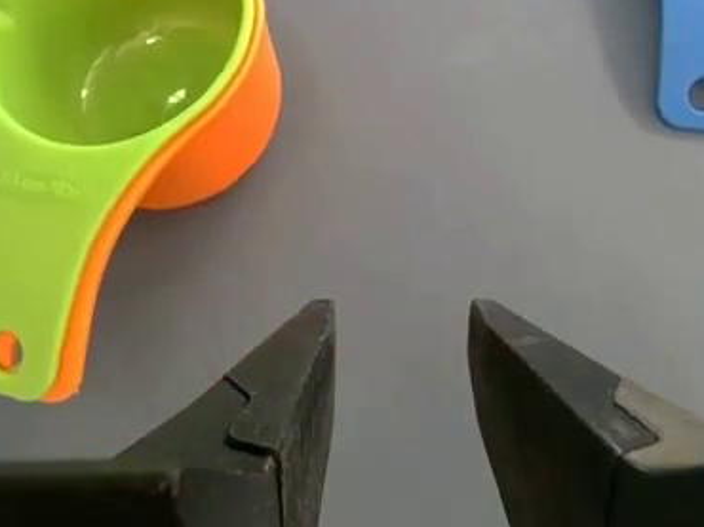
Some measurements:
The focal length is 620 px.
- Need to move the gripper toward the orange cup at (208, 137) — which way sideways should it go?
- left
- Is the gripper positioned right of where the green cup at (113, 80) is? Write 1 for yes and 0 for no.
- 1
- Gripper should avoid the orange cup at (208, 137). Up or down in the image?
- down
